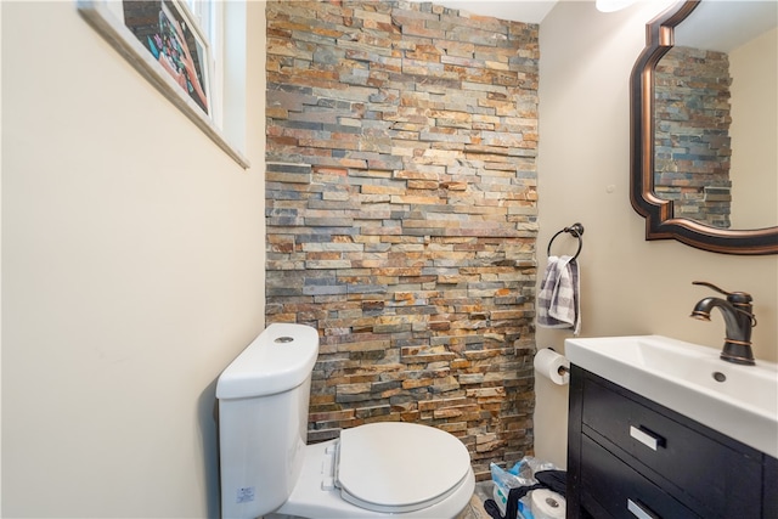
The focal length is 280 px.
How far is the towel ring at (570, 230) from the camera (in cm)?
127.8
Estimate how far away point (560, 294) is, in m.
1.25
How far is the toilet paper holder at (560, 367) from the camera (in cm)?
132.4
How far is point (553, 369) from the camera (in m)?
1.32
